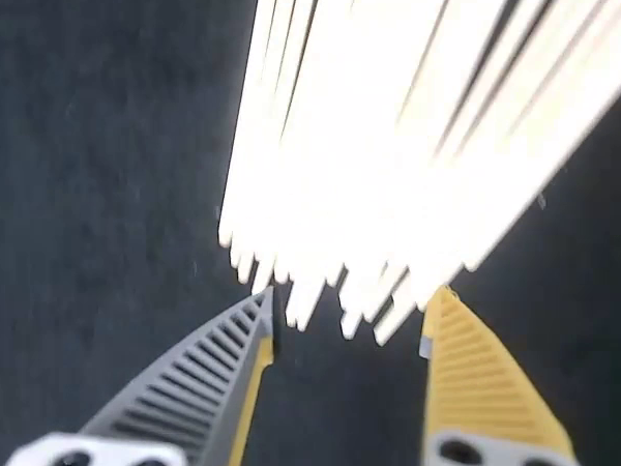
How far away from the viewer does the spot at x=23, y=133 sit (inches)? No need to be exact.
7 inches
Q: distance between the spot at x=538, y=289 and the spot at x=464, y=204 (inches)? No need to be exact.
2 inches
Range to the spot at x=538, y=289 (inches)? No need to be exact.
8 inches
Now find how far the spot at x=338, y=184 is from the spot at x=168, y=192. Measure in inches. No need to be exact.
3 inches
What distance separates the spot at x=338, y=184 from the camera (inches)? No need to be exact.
7 inches
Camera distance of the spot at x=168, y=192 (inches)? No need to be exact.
7 inches
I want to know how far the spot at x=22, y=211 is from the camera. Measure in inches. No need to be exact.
7 inches
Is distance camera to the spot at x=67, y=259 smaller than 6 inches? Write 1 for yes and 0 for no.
0
